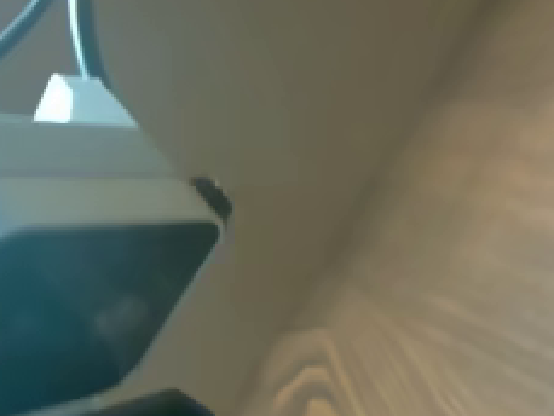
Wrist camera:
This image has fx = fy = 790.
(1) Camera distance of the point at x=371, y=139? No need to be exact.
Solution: The depth is 92 cm.
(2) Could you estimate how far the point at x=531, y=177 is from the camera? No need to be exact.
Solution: It's 58 cm away.
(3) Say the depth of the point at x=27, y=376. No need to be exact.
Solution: 12 cm, roughly.
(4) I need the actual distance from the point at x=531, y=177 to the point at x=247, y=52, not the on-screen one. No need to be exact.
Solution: About 42 cm apart.
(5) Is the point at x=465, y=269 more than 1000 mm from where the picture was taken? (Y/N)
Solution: N
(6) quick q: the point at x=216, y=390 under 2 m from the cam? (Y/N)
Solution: Y
